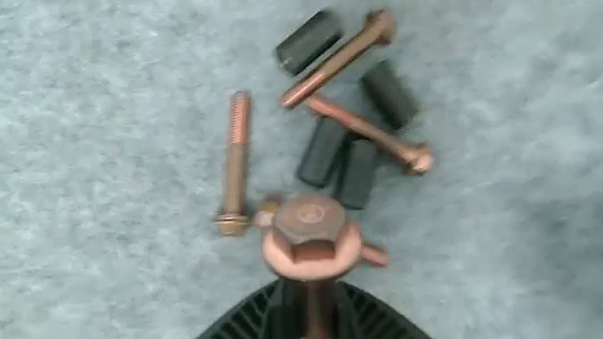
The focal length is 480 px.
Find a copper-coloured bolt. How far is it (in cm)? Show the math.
Location: (378, 30)
Edges: (300, 102), (392, 15)
Apparent size = √((392 − 300)² + (102 − 15)²) = 127 px
Real size ≈ 6.8 cm
Distance from the camera = focal length × real size ÷ apparent size = 480 × 6.8 ÷ 127 = 25.7 cm
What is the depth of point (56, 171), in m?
0.245
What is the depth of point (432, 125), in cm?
27.8
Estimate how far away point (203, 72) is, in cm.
26.0
